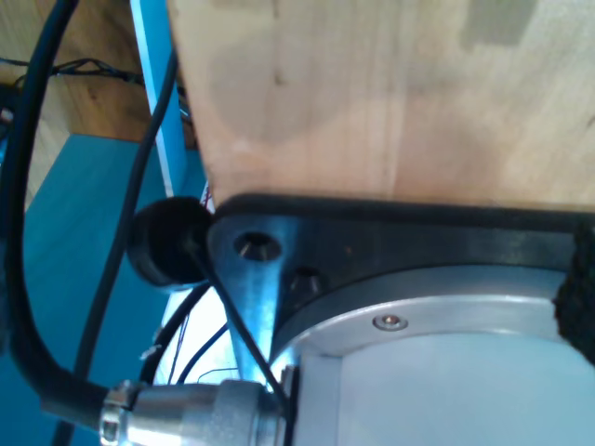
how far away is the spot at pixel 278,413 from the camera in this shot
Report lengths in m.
0.146 m.

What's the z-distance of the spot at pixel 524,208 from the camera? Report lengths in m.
0.129 m.

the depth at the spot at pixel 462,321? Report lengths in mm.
136 mm.

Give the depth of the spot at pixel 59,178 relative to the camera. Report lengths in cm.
112.4 cm.

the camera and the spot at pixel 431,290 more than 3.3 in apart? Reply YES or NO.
YES.

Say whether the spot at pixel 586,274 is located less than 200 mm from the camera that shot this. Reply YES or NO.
YES.

